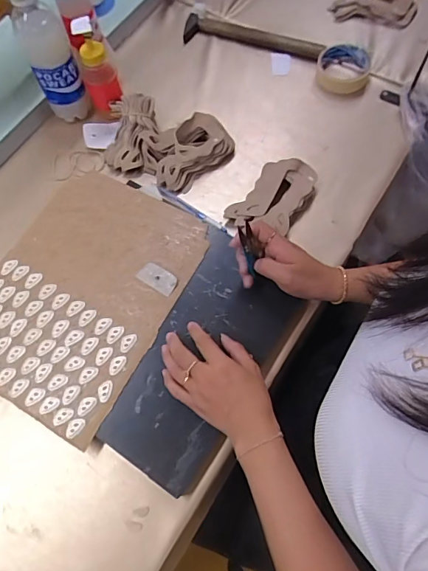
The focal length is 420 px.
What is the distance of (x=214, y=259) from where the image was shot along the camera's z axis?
56.0 centimetres

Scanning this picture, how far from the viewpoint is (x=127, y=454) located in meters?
0.476

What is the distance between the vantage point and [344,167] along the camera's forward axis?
0.642m

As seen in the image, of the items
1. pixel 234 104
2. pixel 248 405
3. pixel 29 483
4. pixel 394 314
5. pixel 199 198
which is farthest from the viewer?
pixel 234 104

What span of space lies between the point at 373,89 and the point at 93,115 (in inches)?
18.12

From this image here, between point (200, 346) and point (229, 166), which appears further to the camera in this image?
point (229, 166)

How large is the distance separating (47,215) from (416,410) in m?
0.526

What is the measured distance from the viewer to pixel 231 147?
0.635m

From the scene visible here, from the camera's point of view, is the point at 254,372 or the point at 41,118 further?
the point at 41,118

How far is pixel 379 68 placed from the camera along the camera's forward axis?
70.4 centimetres

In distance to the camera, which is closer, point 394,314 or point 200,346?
point 394,314

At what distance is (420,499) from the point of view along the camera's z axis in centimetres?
21.9

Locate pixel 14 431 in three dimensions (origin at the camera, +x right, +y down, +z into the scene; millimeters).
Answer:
(-240, 176, 505)

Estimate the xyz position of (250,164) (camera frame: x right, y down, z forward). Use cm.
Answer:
(5.6, -18.5, 64.2)

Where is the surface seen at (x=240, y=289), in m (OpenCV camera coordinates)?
(0.035, 0.005, 0.544)

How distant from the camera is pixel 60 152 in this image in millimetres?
677

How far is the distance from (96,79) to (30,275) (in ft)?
0.982

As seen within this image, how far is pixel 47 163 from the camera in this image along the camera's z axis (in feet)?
2.196

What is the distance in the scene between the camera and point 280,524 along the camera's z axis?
39.2cm

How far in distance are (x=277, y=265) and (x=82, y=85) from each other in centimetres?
43.1

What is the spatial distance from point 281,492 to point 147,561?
0.175 metres

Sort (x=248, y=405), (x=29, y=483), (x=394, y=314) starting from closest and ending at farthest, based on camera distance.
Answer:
(x=394, y=314), (x=248, y=405), (x=29, y=483)

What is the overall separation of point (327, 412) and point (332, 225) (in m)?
0.321
